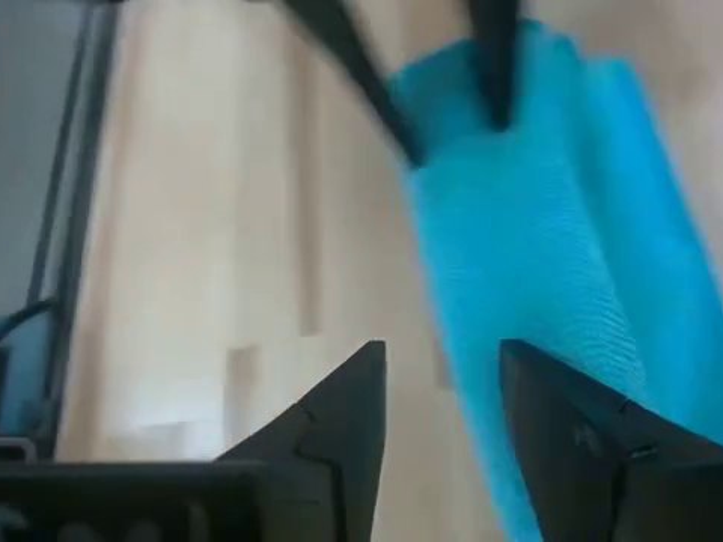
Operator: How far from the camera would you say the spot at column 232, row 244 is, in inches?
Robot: I'd estimate 8.7 in.
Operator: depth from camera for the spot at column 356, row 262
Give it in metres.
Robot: It's about 0.189 m away.
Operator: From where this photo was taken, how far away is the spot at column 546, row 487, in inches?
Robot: The spot at column 546, row 487 sits about 3.1 in away.
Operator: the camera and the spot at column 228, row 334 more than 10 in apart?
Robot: no
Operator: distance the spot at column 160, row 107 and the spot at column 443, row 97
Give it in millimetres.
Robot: roughly 178 mm
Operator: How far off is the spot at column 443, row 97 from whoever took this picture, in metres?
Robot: Roughly 0.175 m.
